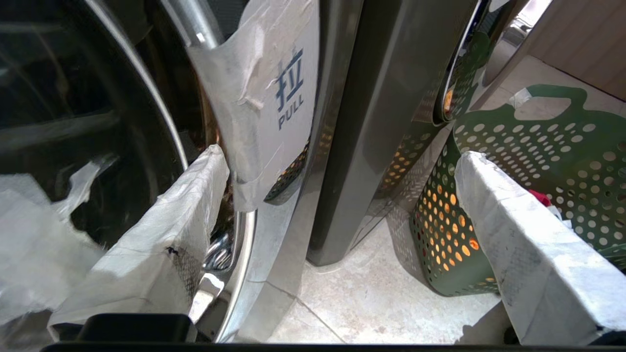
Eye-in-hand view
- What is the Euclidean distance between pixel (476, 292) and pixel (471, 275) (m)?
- ~0.151 m
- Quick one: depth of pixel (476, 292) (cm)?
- About 65.2 cm from the camera.
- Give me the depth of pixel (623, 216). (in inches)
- Looks like 22.2 in.
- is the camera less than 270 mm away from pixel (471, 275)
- no
